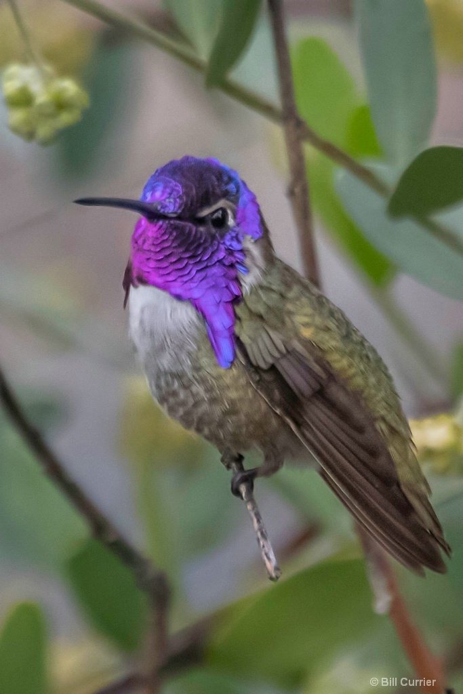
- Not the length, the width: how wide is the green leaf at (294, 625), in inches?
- 0.6 in.
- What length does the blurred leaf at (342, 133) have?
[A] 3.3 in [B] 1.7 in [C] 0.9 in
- B
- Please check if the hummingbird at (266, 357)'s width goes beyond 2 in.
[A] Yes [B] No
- B
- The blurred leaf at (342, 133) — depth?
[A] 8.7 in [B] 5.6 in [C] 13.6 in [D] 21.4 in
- A
